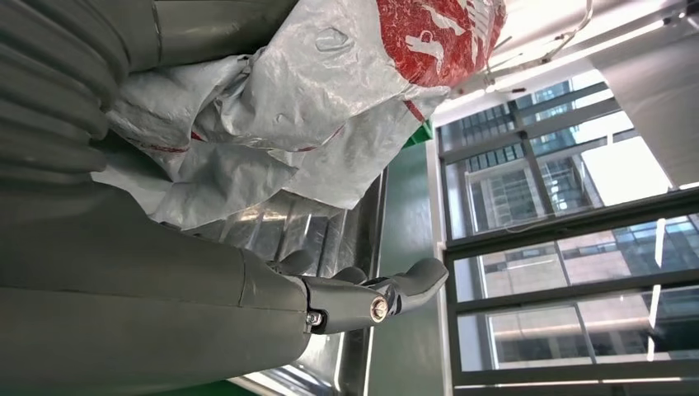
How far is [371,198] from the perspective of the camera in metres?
0.362

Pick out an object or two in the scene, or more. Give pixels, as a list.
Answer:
- bag (313, 82)
